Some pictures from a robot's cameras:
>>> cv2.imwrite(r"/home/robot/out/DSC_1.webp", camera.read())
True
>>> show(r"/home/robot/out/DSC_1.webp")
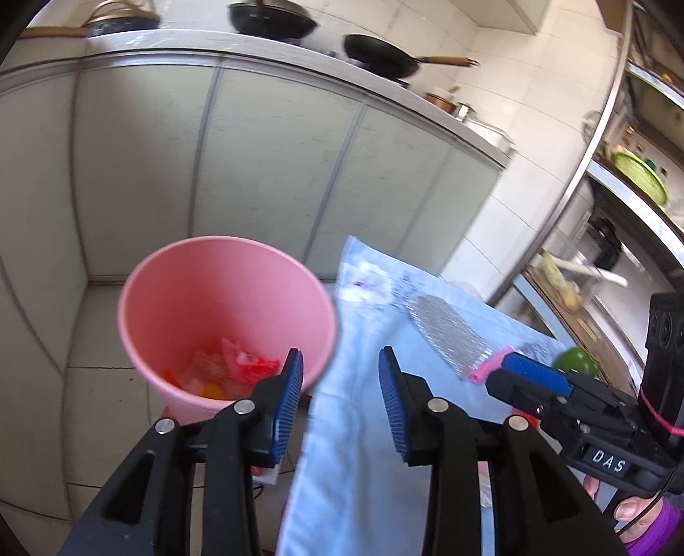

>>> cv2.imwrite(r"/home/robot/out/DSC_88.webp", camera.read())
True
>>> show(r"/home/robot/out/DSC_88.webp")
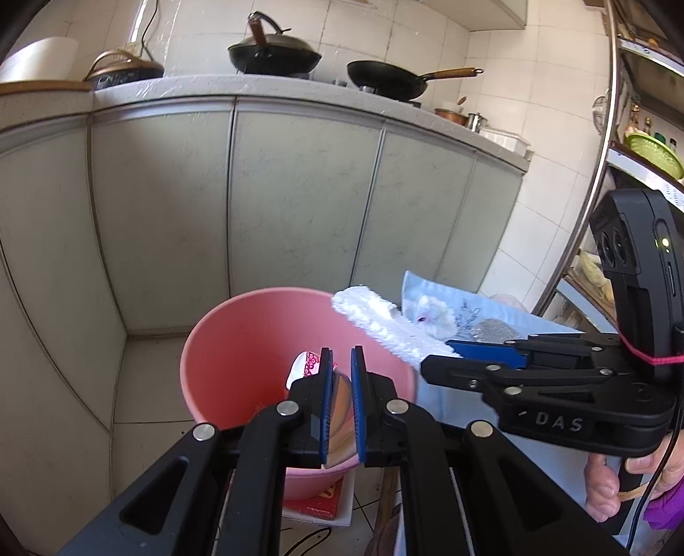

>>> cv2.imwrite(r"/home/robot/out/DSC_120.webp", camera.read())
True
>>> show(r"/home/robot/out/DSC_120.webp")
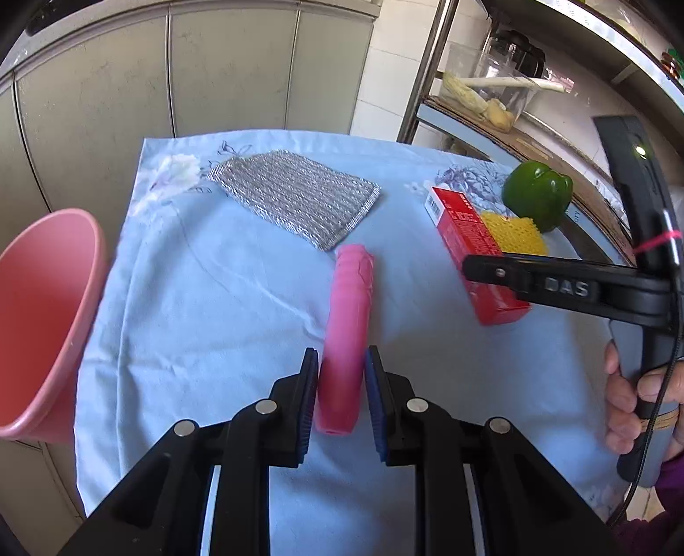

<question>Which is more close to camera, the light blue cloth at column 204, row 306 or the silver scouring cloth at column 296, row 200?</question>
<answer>The light blue cloth.</answer>
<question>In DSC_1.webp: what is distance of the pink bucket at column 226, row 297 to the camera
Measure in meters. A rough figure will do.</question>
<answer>0.36 metres.</answer>
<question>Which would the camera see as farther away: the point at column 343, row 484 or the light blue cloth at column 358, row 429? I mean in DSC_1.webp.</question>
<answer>The light blue cloth at column 358, row 429.</answer>
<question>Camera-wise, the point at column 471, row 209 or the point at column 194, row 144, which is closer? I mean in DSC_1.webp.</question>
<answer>The point at column 194, row 144.</answer>
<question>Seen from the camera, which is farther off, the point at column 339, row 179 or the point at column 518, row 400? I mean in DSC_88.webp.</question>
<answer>The point at column 339, row 179.</answer>
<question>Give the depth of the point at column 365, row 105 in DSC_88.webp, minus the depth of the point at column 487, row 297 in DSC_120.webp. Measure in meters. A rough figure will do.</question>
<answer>0.43 metres.</answer>
